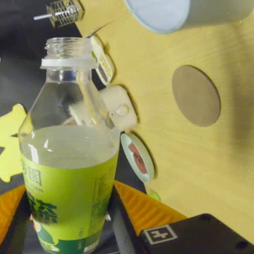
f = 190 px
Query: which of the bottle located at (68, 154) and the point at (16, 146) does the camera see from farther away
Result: the point at (16, 146)
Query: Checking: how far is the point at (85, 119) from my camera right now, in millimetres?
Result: 97 millimetres
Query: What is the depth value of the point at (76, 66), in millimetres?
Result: 94 millimetres
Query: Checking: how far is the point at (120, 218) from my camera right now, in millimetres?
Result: 103 millimetres
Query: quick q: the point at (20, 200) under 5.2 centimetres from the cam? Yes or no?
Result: no
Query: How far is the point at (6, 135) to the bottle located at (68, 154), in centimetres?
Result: 81 centimetres
